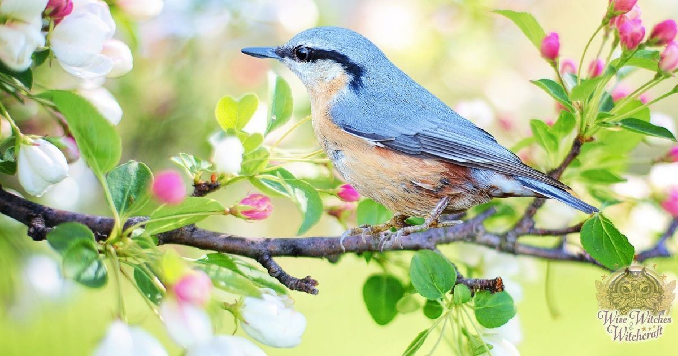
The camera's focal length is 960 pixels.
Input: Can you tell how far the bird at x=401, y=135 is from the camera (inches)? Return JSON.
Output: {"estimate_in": 13.2}
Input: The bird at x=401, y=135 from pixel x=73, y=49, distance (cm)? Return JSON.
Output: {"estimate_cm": 11.9}
